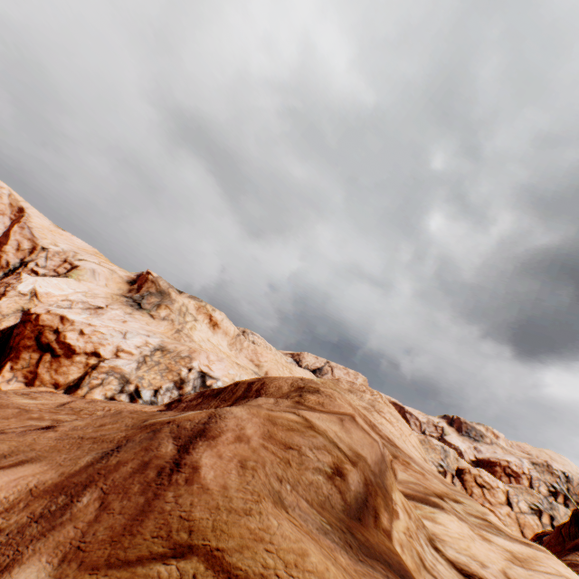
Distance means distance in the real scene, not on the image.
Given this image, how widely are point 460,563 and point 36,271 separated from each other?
131 ft

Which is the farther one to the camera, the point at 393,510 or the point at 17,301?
the point at 17,301

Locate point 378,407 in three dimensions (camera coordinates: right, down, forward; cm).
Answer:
(430, 570, 1398)

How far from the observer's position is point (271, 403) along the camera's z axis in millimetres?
8453

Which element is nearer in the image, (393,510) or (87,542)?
(87,542)

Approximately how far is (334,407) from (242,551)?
6.28 meters

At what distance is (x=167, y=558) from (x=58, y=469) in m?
2.87

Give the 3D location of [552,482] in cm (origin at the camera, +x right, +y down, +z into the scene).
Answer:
(6962, 5116, 7669)

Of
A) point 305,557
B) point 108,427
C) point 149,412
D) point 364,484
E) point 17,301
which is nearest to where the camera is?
point 305,557

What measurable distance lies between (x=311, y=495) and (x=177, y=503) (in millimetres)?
2136

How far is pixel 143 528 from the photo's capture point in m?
3.27

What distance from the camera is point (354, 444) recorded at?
6395 millimetres

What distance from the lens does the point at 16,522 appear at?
11.2 ft

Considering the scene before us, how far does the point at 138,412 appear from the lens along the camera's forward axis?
7.20 meters

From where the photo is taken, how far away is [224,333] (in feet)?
131

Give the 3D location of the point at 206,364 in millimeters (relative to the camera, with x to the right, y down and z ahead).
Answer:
(-7224, 6514, 25266)

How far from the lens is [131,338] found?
23.9 meters

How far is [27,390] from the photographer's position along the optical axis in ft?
32.7

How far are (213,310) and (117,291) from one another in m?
11.7

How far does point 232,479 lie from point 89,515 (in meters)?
1.76

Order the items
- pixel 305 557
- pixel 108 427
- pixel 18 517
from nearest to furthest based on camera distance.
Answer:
pixel 305 557 → pixel 18 517 → pixel 108 427

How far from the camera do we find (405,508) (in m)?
6.04

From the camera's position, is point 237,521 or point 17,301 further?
point 17,301
